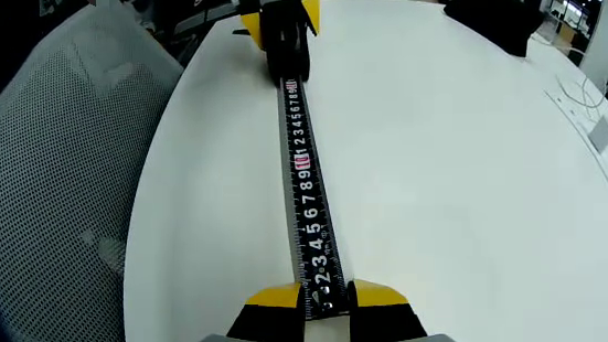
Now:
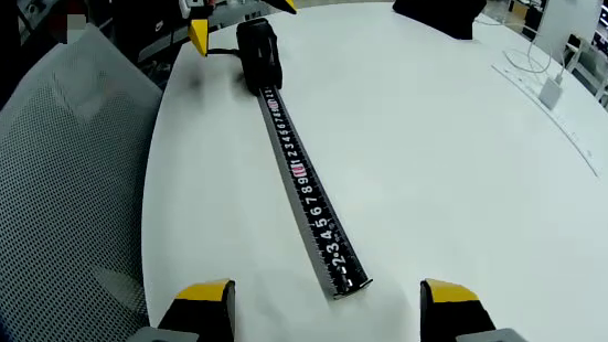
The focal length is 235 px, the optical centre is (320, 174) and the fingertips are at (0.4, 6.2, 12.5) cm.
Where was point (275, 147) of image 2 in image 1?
[282, 134]
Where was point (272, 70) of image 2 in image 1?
[298, 57]
